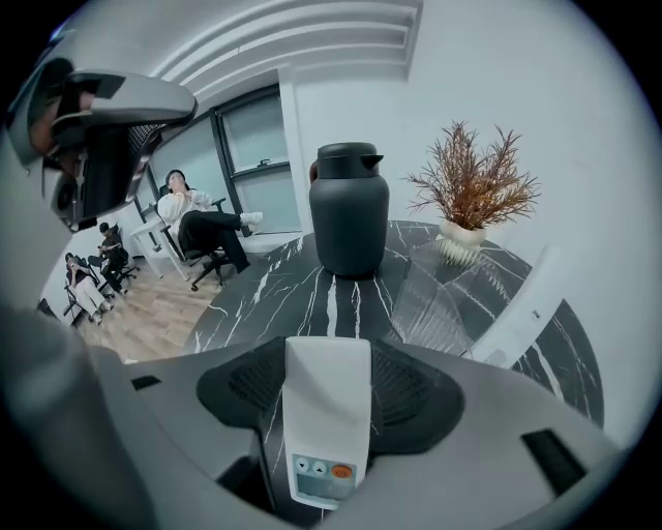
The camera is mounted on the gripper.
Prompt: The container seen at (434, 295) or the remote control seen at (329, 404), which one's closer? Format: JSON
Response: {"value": "remote control"}

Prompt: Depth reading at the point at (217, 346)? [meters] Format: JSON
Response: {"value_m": 0.193}

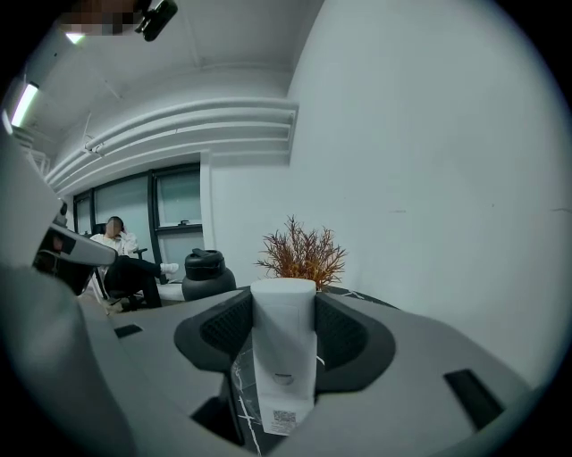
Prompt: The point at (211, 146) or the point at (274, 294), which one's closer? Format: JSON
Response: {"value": "point at (274, 294)"}

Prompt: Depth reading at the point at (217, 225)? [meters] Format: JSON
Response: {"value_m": 1.464}

